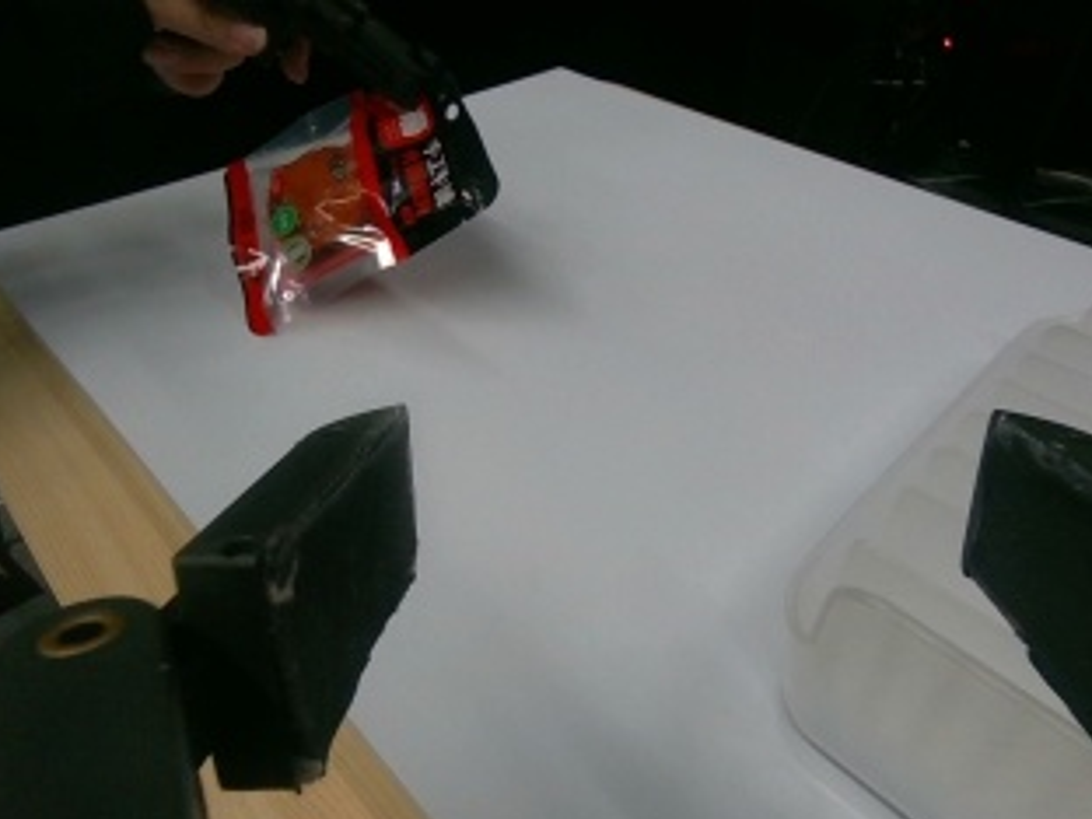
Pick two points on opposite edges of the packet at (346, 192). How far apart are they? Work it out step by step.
Physical size ≈ 15.1 cm
Opposite edges: (232, 257), (470, 122)
Apparent size = √((470 - 232)² + (257 - 122)²) = 274 px
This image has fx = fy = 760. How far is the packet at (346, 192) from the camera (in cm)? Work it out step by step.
Distance = focal length × physical size / apparent size = 760 × 15.1 / 274 = 41.9 cm
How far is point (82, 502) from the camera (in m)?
0.340
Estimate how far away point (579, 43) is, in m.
1.458
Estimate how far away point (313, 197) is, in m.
0.411
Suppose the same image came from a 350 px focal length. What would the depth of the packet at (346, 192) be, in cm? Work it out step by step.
Distance = focal length × physical size / apparent size = 350 × 15.1 / 274 = 19.3 cm
